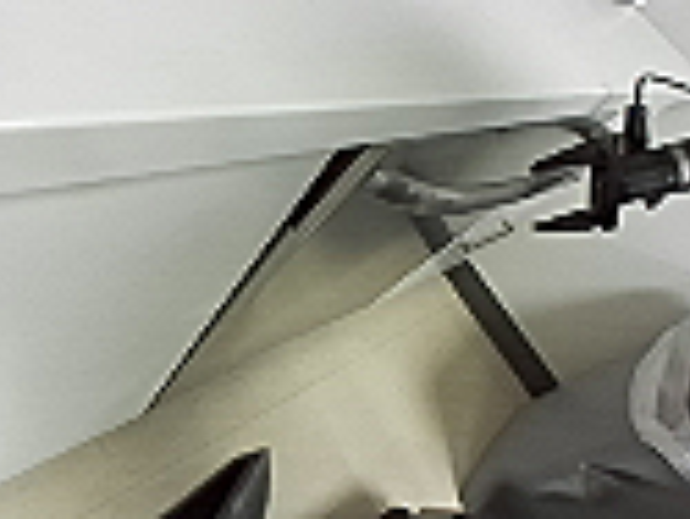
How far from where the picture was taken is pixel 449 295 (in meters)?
1.698

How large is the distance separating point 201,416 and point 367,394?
1.444 feet

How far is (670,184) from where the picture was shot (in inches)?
23.49

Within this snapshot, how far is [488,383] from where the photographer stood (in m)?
1.560

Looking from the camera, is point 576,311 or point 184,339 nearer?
point 184,339

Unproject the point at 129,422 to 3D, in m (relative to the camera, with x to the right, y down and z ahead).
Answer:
(-0.415, 0.314, 0.962)

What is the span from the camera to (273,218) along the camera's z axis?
44.5 centimetres

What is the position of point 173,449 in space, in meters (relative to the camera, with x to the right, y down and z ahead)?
(-0.335, 0.373, 0.978)

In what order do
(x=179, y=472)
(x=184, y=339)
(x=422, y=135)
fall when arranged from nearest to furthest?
1. (x=422, y=135)
2. (x=184, y=339)
3. (x=179, y=472)

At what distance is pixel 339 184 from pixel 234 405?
0.801 m

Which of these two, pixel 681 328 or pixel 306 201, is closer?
pixel 306 201

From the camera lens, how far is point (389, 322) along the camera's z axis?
148.1cm

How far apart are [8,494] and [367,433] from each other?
73.7 centimetres

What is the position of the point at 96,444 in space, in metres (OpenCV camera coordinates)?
(-0.456, 0.340, 0.917)

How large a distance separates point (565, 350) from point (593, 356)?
0.253 feet

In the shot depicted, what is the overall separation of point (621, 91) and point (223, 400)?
3.028 feet

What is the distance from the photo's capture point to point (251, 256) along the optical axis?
50.3 cm

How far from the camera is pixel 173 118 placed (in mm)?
233

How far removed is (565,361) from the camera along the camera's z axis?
1.535 metres

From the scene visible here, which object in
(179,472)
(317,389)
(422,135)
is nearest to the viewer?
(422,135)

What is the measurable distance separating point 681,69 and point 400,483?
109.8cm

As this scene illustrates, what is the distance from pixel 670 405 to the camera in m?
0.883

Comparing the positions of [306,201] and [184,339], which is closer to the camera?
[306,201]
